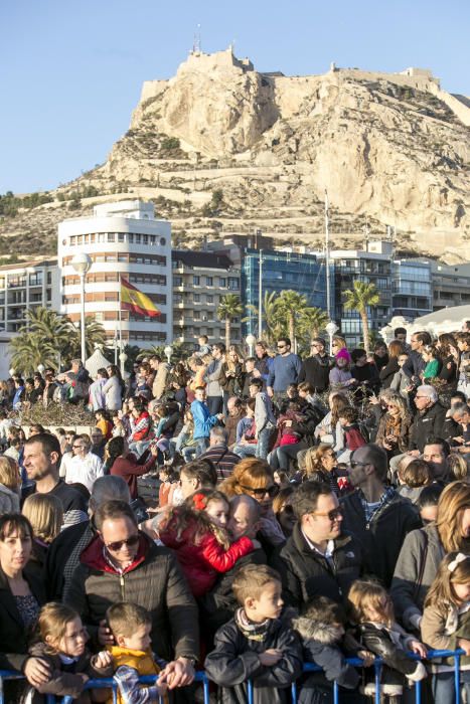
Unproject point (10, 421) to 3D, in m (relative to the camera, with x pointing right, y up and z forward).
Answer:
(-4.06, -1.27, 21.20)

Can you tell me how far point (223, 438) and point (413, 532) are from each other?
564 centimetres

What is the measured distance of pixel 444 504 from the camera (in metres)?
6.41

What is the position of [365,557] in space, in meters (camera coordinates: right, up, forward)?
(0.75, -1.18, 6.74)

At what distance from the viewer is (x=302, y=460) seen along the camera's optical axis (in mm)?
9305

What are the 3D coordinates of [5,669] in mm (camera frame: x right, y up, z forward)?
(-1060, -1466, 5406)

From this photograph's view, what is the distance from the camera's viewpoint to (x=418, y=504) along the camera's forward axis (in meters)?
7.07

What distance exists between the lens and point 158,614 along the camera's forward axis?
18.9 feet

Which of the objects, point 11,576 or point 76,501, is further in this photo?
point 76,501

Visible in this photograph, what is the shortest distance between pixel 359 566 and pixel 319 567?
348mm

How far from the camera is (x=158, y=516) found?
6988 millimetres

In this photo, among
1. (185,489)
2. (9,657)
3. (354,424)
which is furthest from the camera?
(354,424)

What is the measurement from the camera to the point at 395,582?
251 inches

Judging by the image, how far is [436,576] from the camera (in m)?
6.11

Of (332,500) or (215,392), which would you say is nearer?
(332,500)

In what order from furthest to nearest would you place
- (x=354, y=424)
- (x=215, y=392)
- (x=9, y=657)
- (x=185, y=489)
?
(x=215, y=392) > (x=354, y=424) > (x=185, y=489) > (x=9, y=657)

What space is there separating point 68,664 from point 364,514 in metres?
2.63

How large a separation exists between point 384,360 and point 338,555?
1202 centimetres

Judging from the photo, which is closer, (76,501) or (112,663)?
(112,663)

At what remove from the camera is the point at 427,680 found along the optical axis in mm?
6020

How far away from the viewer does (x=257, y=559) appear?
605cm

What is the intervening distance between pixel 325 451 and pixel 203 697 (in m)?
3.00

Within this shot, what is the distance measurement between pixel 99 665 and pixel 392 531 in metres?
2.18
